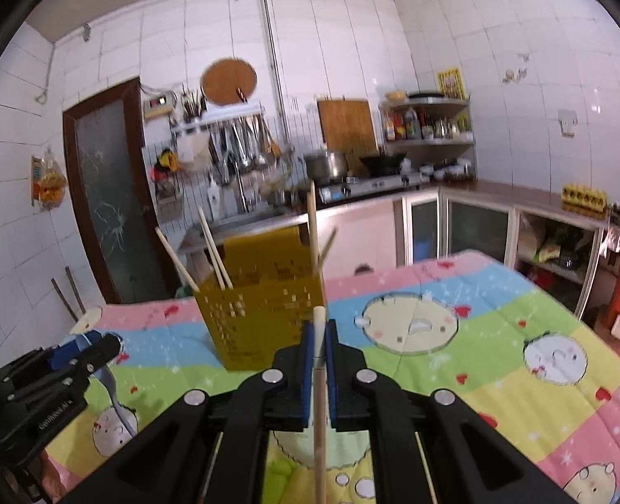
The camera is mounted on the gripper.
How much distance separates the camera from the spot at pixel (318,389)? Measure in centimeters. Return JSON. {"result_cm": 10.6}
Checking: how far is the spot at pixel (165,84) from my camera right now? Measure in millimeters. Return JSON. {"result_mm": 1164}
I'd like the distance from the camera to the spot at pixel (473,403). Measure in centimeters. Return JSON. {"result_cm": 18.3}
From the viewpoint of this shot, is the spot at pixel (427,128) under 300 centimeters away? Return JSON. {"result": true}
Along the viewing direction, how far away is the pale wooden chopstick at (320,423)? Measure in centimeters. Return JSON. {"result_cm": 10.2}
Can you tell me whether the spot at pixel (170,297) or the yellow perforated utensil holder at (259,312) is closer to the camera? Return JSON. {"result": "yellow perforated utensil holder at (259,312)"}
